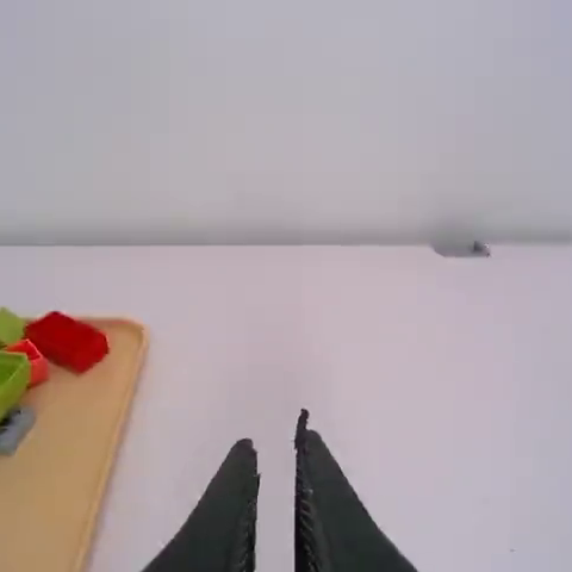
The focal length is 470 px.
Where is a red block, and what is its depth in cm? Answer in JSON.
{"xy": [69, 342], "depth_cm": 37.4}
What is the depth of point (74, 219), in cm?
57.1
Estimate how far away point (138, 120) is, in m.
0.514
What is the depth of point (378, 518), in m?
0.279
